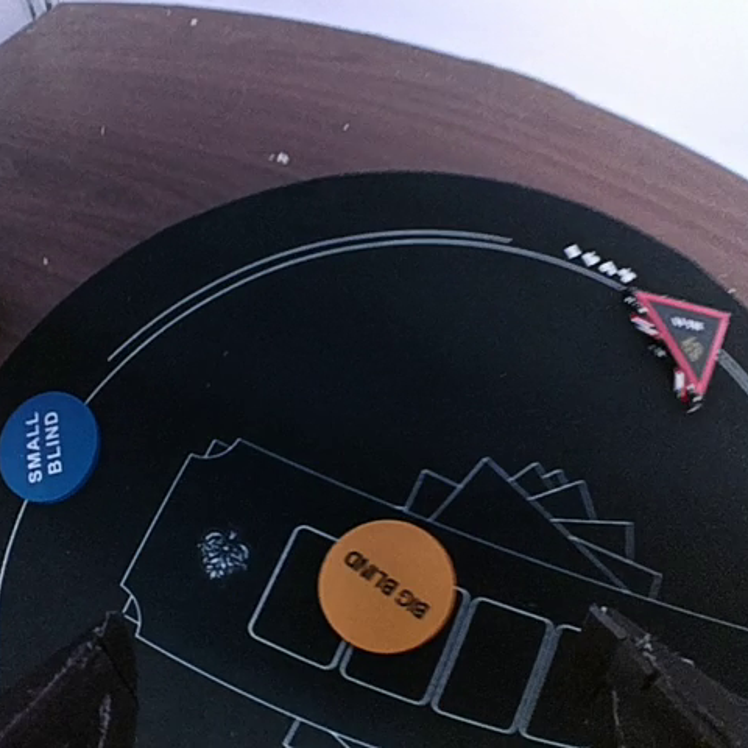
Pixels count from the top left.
Question: How much do the fingers need to go left or right to get in line with the orange button disc seen at [387, 575] in mm?
Answer: 10 to the right

Question: gripper to the blue disc seen at [49, 444]: go left or go right?
Answer: left

Question: Does the red triangle seen at [661, 307] sit on the left-hand side of the gripper in this picture? (Y/N)
Answer: N

Question: Along the gripper's pointing direction, would the orange button disc seen at [387, 575] lie beyond a 30 mm advance? (Y/N)
Answer: Y

